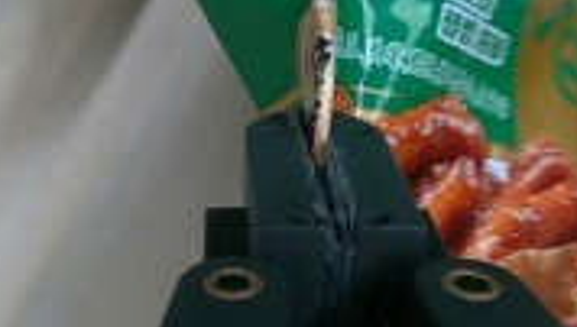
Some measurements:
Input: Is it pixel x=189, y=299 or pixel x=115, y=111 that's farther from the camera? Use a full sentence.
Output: As for pixel x=189, y=299 and pixel x=115, y=111, the farther away is pixel x=115, y=111.
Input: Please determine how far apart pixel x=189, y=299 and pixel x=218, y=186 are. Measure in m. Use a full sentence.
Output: Between pixel x=189, y=299 and pixel x=218, y=186, the distance is 0.102m.
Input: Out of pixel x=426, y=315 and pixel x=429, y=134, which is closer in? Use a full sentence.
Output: The nearer to the camera, of pixel x=426, y=315 and pixel x=429, y=134, is pixel x=426, y=315.
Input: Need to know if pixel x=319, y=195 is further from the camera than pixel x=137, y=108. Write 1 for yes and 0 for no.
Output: 0
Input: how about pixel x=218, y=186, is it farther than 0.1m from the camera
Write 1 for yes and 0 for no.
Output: 1
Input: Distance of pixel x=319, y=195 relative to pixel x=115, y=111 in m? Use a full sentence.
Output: The Euclidean distance from pixel x=115, y=111 to pixel x=319, y=195 measures 0.096m.
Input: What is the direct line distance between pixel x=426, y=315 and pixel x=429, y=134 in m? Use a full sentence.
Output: Measured in 3D, the distance from pixel x=426, y=315 to pixel x=429, y=134 is 0.059m.
